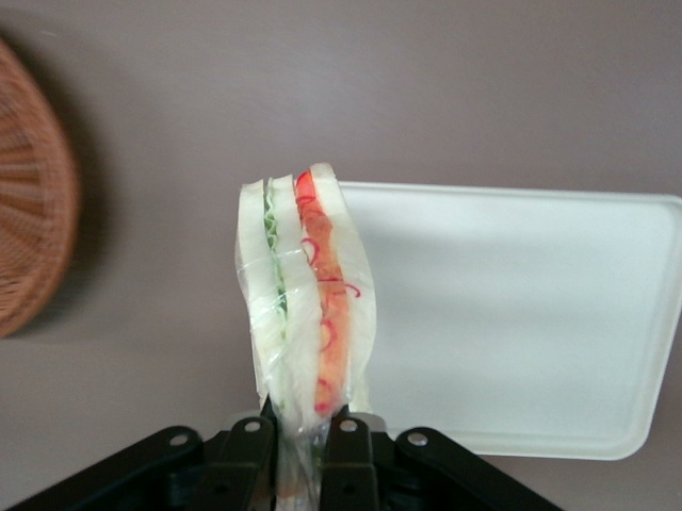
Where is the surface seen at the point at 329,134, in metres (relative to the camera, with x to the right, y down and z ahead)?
(-0.012, -0.109, 0.356)

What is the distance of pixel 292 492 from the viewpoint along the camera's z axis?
122mm

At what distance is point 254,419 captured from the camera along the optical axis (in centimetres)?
11.9

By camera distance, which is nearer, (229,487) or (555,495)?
(229,487)

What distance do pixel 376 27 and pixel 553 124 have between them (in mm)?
169

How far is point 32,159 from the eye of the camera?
351 millimetres

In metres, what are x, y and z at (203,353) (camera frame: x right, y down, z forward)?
(-0.140, 0.092, 0.410)

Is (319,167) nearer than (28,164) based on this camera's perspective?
Yes

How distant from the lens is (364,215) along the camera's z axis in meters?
0.37

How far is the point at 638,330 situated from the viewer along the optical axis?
39.0 centimetres

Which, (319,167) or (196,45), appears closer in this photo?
(319,167)

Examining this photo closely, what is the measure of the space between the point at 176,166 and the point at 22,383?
28.4 centimetres

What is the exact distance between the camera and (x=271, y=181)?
7.90 inches

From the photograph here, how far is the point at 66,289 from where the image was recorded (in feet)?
1.29

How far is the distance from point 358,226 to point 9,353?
37.5 centimetres

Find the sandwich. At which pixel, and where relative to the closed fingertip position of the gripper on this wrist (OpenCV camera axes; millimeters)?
[304,293], offset (-3, -40, -5)

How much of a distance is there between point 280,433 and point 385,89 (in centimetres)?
30.0

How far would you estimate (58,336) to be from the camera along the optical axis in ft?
1.34
